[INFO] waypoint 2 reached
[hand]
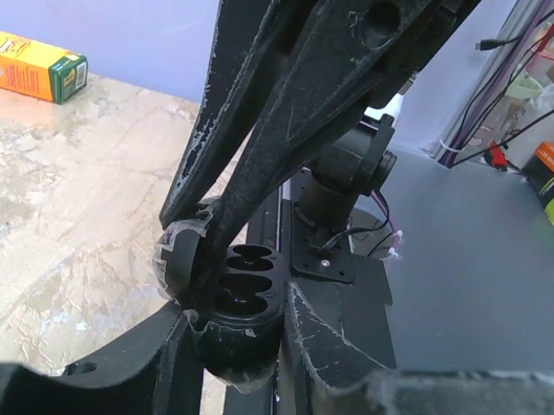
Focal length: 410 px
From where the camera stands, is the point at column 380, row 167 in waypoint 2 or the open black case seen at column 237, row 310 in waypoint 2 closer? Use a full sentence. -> Comparing the point at column 380, row 167 in waypoint 2 and the open black case seen at column 237, row 310 in waypoint 2, the smaller distance from the camera belongs to the open black case seen at column 237, row 310 in waypoint 2.
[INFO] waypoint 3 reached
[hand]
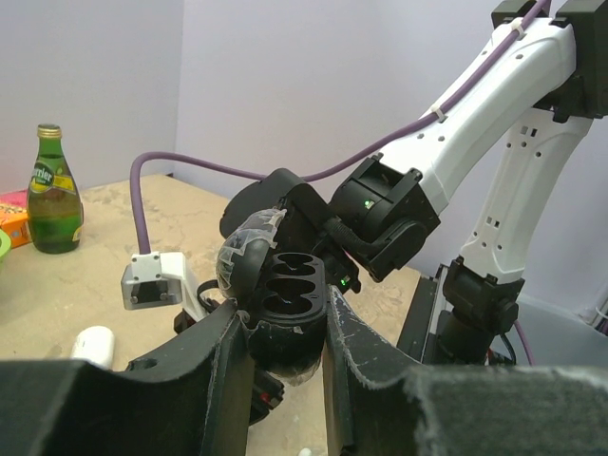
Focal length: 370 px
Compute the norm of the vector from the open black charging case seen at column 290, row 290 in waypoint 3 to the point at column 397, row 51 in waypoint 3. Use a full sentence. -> The point at column 397, row 51 in waypoint 3 lies at a distance from the open black charging case seen at column 290, row 290 in waypoint 3 of about 0.699 meters.
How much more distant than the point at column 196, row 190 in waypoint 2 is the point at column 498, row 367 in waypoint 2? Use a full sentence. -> The difference in camera distance, the point at column 498, row 367 in waypoint 2 minus the point at column 196, row 190 in waypoint 2, is 0.287 meters.
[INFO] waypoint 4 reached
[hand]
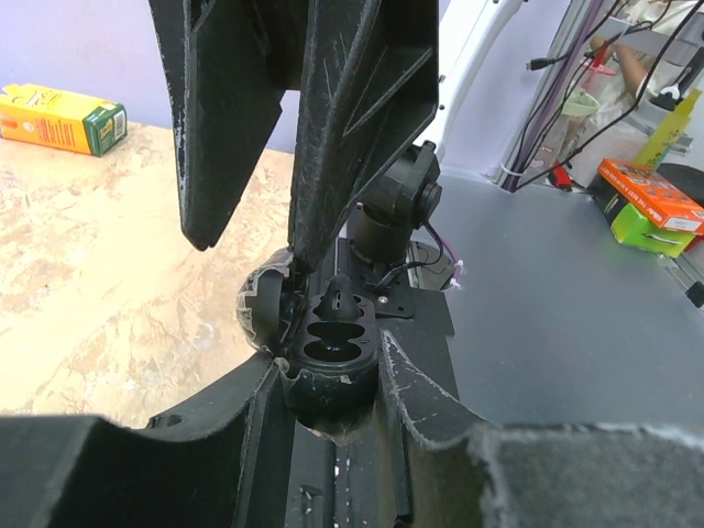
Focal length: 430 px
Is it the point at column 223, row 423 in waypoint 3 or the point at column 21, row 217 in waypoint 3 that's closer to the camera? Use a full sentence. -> Between the point at column 21, row 217 in waypoint 3 and the point at column 223, row 423 in waypoint 3, the nearer to the camera turns out to be the point at column 223, row 423 in waypoint 3.
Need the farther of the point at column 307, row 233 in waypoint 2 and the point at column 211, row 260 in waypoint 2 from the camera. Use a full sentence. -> Between the point at column 307, row 233 in waypoint 2 and the point at column 211, row 260 in waypoint 2, the greater distance from the camera belongs to the point at column 307, row 233 in waypoint 2.
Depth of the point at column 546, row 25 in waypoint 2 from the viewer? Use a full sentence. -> The distance from the camera to the point at column 546, row 25 in waypoint 2 comes out to 0.633 meters.
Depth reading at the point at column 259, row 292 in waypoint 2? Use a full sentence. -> From the lens, the point at column 259, row 292 in waypoint 2 is about 0.119 meters away.
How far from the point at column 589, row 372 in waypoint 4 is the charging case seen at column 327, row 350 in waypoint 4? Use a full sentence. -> The 3D distance between the charging case seen at column 327, row 350 in waypoint 4 and the point at column 589, row 372 in waypoint 4 comes to 0.428 meters.
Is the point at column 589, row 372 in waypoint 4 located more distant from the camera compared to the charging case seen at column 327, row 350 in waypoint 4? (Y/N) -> Y.
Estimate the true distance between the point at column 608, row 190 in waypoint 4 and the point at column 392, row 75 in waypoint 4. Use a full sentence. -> From the point at column 608, row 190 in waypoint 4 to the point at column 392, row 75 in waypoint 4 it is 0.748 meters.
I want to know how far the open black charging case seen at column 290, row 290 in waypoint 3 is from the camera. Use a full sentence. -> The open black charging case seen at column 290, row 290 in waypoint 3 lies at roughly 0.129 meters from the camera.
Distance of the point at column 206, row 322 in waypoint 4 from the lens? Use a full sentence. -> Judging by eye, the point at column 206, row 322 in waypoint 4 is 0.391 meters from the camera.
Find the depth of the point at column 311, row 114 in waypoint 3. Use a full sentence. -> Relative to the camera, the point at column 311, row 114 in waypoint 3 sits at a depth of 0.808 meters.
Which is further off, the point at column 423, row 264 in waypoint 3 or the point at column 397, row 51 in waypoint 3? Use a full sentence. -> Depth comparison of the point at column 423, row 264 in waypoint 3 and the point at column 397, row 51 in waypoint 3: the farther is the point at column 423, row 264 in waypoint 3.
